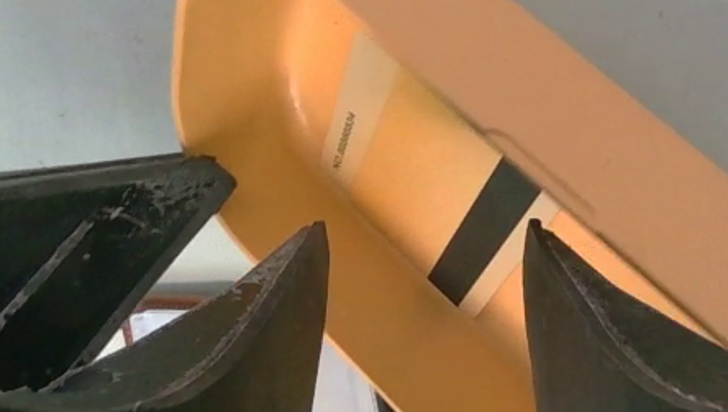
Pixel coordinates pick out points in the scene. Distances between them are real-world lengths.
Pixel (12, 306) lies at a distance from pixel (317, 245) of about 10.0 cm.
For pixel (317, 245) versus pixel (218, 132), the deeper object is pixel (218, 132).
The nearer to the camera, of pixel (89, 324) and pixel (489, 107), is pixel (489, 107).
The camera's distance to pixel (253, 135) comes out to 21.5 cm.
